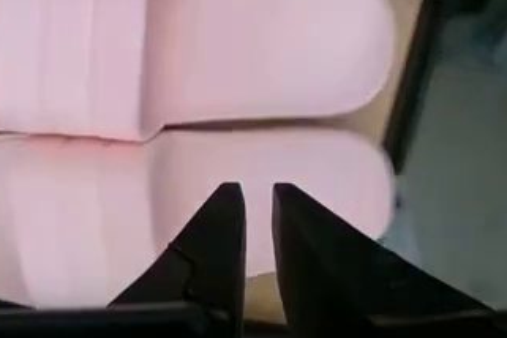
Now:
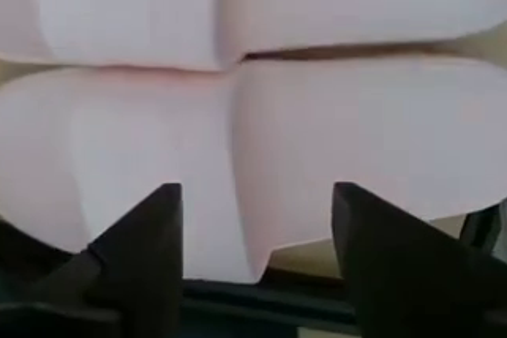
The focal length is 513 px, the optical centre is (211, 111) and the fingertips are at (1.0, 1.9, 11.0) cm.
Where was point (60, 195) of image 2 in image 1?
out of view
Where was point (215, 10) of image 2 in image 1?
[140, 90]
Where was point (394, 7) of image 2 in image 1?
[281, 90]
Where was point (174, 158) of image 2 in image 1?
[100, 211]
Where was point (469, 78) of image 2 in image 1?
[341, 147]
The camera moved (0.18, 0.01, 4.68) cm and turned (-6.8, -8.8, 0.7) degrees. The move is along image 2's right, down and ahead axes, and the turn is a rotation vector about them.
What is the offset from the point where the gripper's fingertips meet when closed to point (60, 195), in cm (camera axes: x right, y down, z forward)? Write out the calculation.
Same point in image 1: out of view, so can't triangulate
Estimated depth ≈ 23.3 cm
Right of the camera = (x − centre x) × depth / focal length = (60 − 211) × 23.3 / 513 = -6.9 cm
Down from the camera = (y − centre y) × depth / focal length = (195 − 111) × 23.3 / 513 = 3.8 cm
From the fingertips = (right, down, depth) − fingertips = (-6.9, 3.8, 23.3) − (1.0, 1.9, 11.0) = (-7.9, 1.9, 12.3) cm
Between the fingers? no
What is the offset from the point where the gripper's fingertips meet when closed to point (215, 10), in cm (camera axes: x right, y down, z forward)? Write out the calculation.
Same point in image 1: (140, 90)
Lens distortion: small
Corrected for the turn = (140, 90) rotated by (6.8, 8.8, -0.7) degrees = (218, 29)
Parallax in y = 29 − 10 = 19 px
Pixels from centre = 29 − 111 = -82 px
Depth = (focal length × move down − pixels from centre × move ahead) / parallax = (513 × 0.01 − (-82) × 4.68) / 19 = (5.13 − (-383.76)) / 19 = 388.89 / 19 = 20.5 cm
Right of the camera = (x − centre x) × depth / focal length = (215 − 211) × 20.5 / 513 = 0.2 cm
Down from the camera = (y − centre y) × depth / focal length = (10 − 111) × 20.5 / 513 = -4.0 cm
From the fingertips = (right, down, depth) − fingertips = (0.2, -4.0, 20.5) − (1.0, 1.9, 11.0) = (-0.8, -5.9, 9.5) cm
Between the fingers? no
